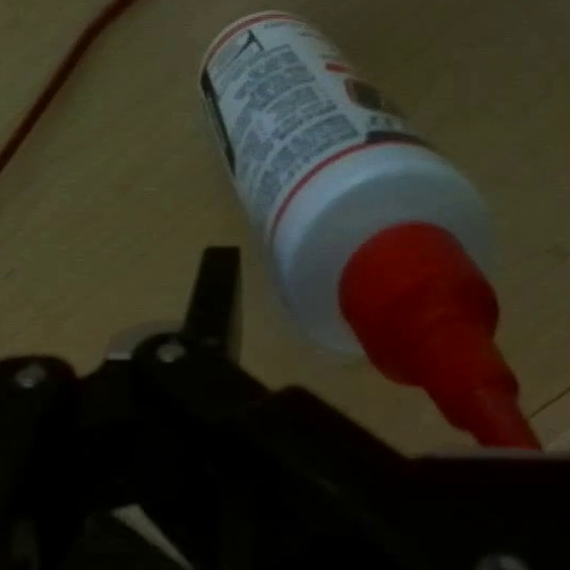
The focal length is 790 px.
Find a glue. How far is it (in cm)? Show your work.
Pixel: (365, 212)
Endpoints: (276, 279), (478, 194)
Size in pixels = sqrt((478 - 276)^2 + (279 - 194)^2) = 219 px
Actual size ≈ 4.1 cm
Distance from the camera = focal length * actual size / size in pixels = 790 * 4.1 / 219 = 14.8 cm
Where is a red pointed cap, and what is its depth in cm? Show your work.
Pixel: (418, 300)
Endpoints: (392, 379), (497, 316)
Size in pixels = sqrt((497 - 392)^2 + (379 - 316)^2) = 122 px
Actual size ≈ 2.0 cm
Distance from the camera = focal length * actual size / size in pixels = 790 * 2.0 / 122 = 13.0 cm
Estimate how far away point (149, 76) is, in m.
0.21
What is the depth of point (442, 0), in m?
0.23
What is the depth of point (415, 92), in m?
0.24
